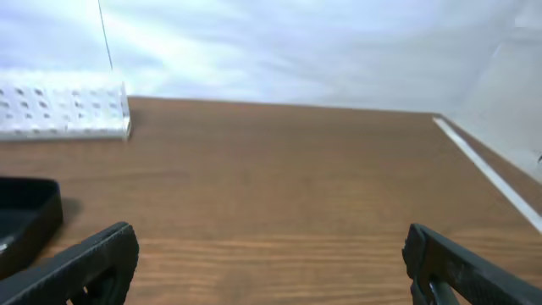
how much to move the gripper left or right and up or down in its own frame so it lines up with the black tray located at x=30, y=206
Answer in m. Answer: 0.270 to the left and 0.122 down
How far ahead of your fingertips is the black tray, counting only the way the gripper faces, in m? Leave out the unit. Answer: 0.165
